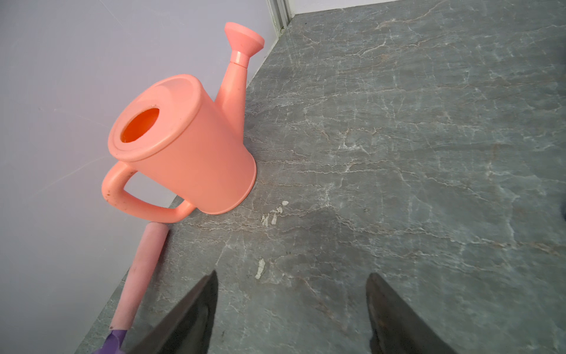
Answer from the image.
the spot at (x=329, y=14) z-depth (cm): 41.0
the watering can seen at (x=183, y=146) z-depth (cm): 16.6
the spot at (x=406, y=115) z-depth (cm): 23.8
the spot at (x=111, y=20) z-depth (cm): 23.3
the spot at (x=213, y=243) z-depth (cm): 23.1
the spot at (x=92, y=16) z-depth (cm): 21.8
